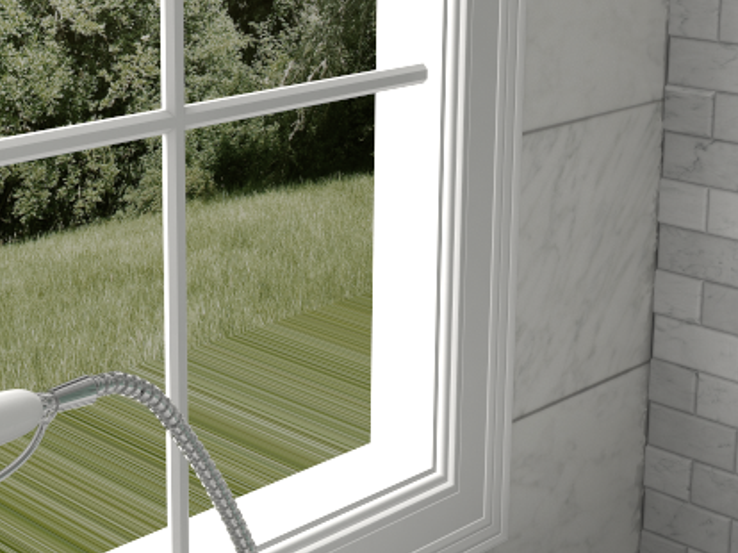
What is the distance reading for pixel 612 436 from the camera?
2310mm

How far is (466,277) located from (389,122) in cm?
21

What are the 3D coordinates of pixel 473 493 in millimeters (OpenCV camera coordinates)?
(132, 276, 2083)

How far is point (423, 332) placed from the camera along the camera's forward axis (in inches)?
77.9

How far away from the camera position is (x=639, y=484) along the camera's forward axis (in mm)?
2392

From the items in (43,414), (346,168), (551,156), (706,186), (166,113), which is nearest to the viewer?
(43,414)

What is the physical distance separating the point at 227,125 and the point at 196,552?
6.95 m

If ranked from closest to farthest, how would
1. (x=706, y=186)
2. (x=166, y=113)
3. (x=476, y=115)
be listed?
(x=166, y=113), (x=476, y=115), (x=706, y=186)

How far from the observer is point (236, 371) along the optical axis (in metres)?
8.48

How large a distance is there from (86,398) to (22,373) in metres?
6.79

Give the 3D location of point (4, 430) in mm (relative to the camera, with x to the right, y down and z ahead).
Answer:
(-294, 124, 1273)

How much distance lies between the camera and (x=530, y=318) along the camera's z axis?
82.6 inches

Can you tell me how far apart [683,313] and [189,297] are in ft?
21.6

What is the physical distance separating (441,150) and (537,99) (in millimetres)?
183

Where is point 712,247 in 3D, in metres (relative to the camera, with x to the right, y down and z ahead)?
(0.47, -0.04, 2.23)

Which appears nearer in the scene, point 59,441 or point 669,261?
point 669,261

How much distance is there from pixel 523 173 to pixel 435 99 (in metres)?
0.20

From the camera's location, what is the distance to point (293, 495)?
1933 mm

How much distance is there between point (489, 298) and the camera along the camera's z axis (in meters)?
2.02

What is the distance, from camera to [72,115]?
7815 mm

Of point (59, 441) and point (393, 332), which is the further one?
point (59, 441)

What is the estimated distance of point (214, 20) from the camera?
838 centimetres

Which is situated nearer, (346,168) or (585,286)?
(585,286)
